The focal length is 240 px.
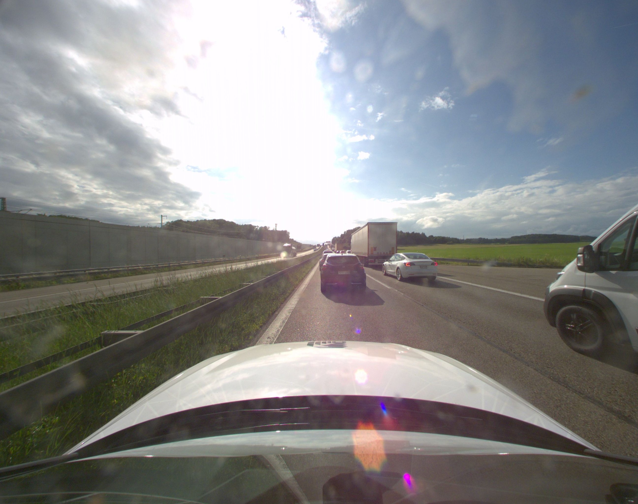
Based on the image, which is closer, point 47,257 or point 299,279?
point 299,279

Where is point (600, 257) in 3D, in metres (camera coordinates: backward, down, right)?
(-3.31, 0.09, 3.85)

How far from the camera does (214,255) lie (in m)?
52.5

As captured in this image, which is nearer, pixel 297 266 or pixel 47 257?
pixel 297 266

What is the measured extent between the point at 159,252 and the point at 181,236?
6081mm

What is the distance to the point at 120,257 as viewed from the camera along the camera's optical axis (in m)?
28.7

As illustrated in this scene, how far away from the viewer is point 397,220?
2092 cm

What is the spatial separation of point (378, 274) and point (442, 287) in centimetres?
562

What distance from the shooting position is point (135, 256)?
30979mm

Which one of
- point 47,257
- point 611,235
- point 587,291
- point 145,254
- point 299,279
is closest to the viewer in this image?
point 611,235

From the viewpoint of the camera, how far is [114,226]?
92.3ft

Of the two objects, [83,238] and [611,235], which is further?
[83,238]

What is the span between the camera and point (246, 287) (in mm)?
5750

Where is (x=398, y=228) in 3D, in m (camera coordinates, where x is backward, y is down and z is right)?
(-20.87, -1.87, 6.53)

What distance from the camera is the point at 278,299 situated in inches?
292

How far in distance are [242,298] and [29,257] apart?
26751 millimetres

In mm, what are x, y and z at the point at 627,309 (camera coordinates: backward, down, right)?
(-2920, 711, 3712)

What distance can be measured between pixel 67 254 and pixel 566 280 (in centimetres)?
3423

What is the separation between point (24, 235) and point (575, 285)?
32725 mm

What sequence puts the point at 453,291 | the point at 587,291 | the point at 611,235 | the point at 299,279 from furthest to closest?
the point at 299,279
the point at 453,291
the point at 587,291
the point at 611,235

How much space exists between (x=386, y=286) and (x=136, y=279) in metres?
18.6

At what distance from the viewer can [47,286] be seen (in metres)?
15.7

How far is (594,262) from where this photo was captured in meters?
3.33
